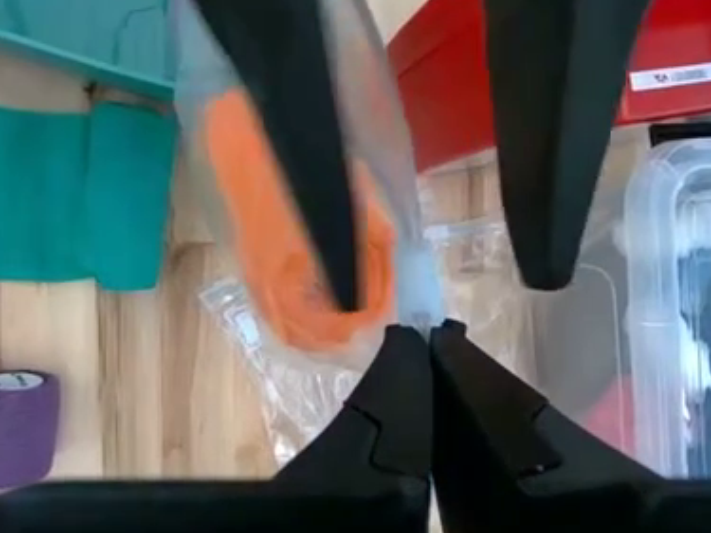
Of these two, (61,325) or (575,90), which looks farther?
(61,325)

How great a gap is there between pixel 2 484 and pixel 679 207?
372 millimetres

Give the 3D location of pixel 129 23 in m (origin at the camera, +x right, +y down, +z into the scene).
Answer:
(-0.133, -0.143, 0.360)

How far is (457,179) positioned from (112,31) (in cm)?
23.9

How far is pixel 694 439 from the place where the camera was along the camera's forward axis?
308 millimetres

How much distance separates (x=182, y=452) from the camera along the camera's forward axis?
1.265 feet

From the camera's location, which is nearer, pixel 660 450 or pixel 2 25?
pixel 660 450

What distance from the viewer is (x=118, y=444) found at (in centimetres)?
37.5

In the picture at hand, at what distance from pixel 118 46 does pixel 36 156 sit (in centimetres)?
7.9

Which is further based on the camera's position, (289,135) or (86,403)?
(86,403)

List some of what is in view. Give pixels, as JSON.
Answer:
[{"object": "bandage", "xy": [283, 243]}]

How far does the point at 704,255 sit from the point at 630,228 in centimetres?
4.1

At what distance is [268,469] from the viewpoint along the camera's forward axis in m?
0.40

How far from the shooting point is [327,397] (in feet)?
1.24

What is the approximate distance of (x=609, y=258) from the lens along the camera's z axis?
34.7 centimetres

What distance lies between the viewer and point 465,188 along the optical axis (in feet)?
1.42

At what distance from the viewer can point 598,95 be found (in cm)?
9.4

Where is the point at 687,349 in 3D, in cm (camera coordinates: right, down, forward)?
(16.5, 4.1, 30.1)
